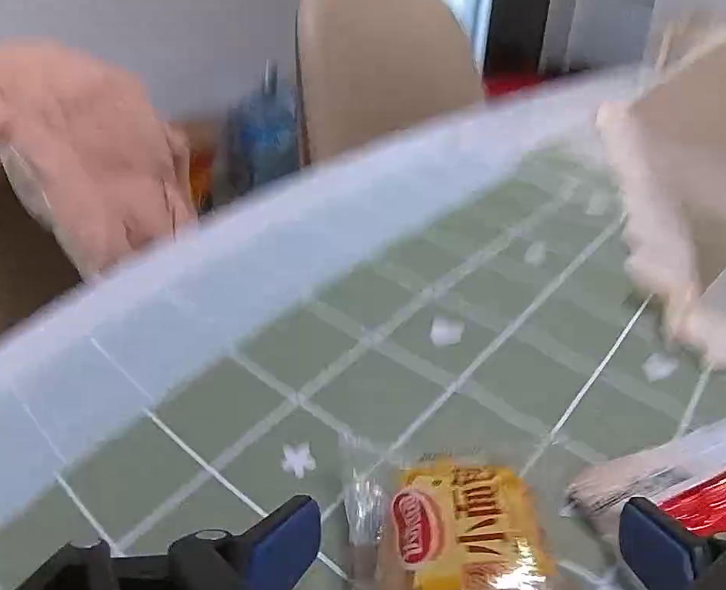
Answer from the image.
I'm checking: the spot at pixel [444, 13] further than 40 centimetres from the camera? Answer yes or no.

yes

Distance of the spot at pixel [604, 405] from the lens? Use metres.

0.238

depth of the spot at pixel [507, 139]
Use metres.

0.499

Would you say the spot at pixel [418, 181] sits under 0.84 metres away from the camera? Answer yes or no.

yes

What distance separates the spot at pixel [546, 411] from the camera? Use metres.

0.235

